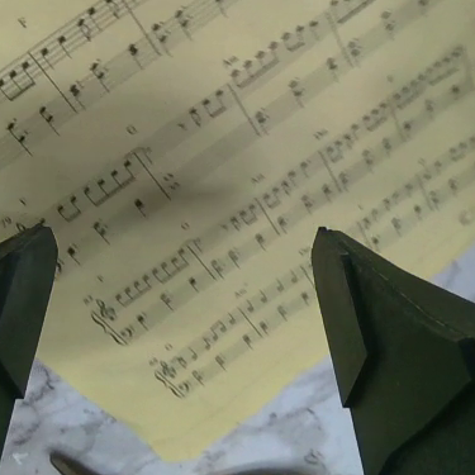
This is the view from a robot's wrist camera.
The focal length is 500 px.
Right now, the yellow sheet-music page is 5.4 centimetres from the gripper tips.
